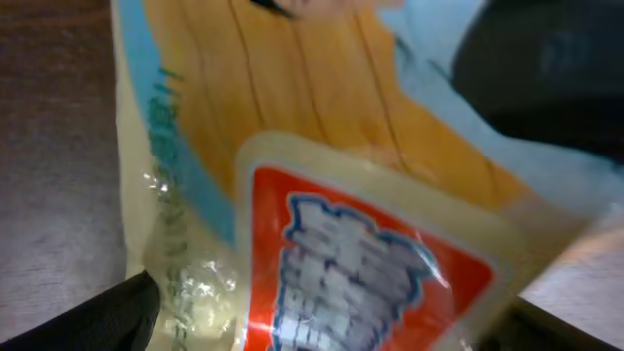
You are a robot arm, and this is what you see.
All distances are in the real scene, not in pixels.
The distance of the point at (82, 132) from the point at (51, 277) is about 55 mm.
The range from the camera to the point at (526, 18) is 78 mm.
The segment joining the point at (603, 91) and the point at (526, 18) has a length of 32 mm.
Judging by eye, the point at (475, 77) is 83 mm from the camera.
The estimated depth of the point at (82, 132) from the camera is 86 mm.
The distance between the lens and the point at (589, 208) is 102 mm.
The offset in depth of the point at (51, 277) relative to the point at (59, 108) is 21 mm.
